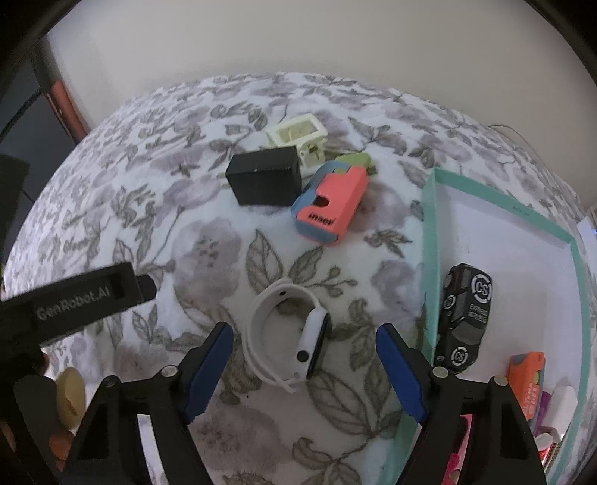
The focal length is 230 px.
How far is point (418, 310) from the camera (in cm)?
13.9
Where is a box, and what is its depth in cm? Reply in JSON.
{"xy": [429, 261], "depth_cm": 13.7}
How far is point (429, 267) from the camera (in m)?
0.134
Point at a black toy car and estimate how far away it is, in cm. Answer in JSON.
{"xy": [465, 317], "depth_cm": 10.6}
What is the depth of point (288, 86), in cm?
29.4
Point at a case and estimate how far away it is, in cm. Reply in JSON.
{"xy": [330, 203], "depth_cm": 15.4}
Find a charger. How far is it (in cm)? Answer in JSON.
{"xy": [267, 181], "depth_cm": 15.5}
